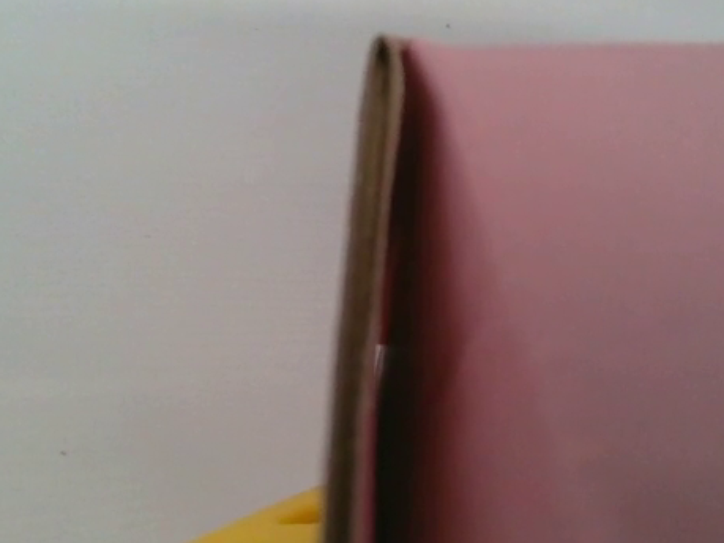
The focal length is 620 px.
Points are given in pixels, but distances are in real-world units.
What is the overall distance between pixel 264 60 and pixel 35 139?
4.06 inches

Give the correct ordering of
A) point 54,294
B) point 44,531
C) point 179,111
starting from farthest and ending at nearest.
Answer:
point 179,111, point 54,294, point 44,531

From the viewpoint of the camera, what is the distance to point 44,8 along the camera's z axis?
267 millimetres

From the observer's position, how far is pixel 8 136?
0.24 meters

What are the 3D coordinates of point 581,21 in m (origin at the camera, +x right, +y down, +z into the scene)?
(0.122, -0.139, 0.344)

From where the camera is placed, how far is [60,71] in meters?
0.26

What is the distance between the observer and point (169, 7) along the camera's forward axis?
28.2cm

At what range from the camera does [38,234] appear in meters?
0.23

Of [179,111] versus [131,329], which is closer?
[131,329]

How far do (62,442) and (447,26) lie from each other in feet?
0.85

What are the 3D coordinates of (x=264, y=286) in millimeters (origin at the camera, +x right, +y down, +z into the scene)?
(-39, 6, 250)

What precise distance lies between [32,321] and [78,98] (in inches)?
3.74

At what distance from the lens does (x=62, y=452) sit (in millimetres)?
213

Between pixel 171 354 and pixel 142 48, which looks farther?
pixel 142 48

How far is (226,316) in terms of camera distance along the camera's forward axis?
242 mm

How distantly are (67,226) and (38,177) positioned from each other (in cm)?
2.3

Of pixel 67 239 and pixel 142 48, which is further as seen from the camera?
pixel 142 48

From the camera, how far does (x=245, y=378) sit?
0.776ft

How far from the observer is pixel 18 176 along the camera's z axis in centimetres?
24.1

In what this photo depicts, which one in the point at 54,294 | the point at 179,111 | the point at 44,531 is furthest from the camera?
the point at 179,111

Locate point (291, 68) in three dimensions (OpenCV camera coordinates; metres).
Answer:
(-0.033, -0.093, 0.287)

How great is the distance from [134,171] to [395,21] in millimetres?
149

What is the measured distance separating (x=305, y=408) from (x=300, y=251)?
65 mm
